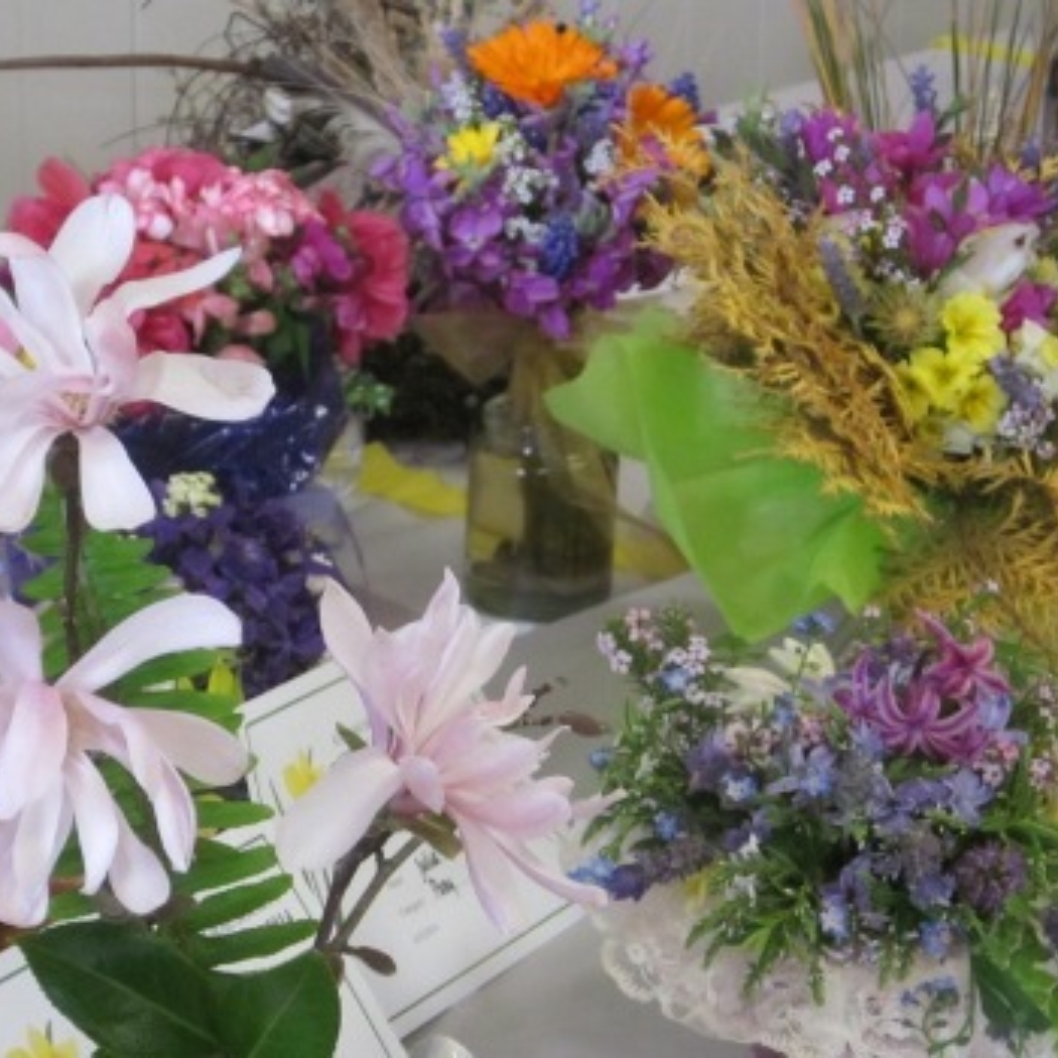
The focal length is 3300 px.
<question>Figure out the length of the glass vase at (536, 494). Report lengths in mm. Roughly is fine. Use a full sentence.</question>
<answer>The estimate for the length of the glass vase at (536, 494) is 132 mm.</answer>
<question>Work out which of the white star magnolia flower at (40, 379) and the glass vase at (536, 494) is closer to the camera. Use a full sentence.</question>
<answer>Comparing the white star magnolia flower at (40, 379) and the glass vase at (536, 494), the smaller distance from the camera belongs to the white star magnolia flower.</answer>
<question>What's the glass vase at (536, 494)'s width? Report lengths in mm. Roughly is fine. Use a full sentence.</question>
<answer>The physical width of the glass vase at (536, 494) comes out to 65 mm.</answer>
